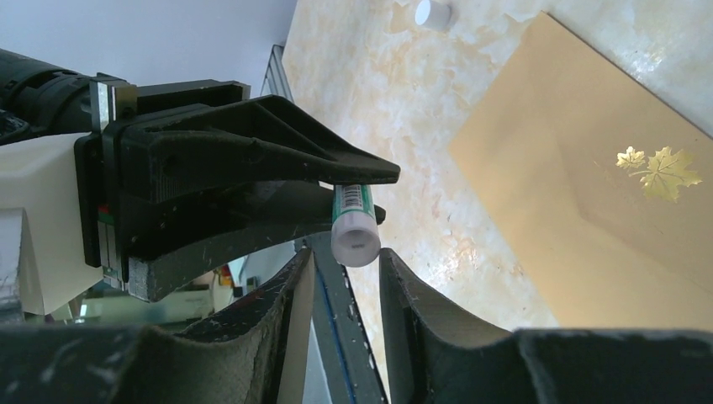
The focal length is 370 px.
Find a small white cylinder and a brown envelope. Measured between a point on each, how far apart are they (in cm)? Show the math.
Small white cylinder: pixel (355, 231), depth: about 14.1 cm
Brown envelope: pixel (604, 223), depth: about 18.2 cm
Offset across the image: about 12.6 cm
Depth offset = 18.2 - 14.1 = 4.1 cm
Distance = sqrt(offset across the image^2 + depth offset^2) = sqrt(12.6^2 + 4.1^2) = 13.3 cm
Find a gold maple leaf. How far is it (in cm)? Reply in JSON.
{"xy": [630, 159], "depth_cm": 17.3}
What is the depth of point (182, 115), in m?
0.131
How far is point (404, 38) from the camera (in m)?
0.344
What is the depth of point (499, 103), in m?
0.243
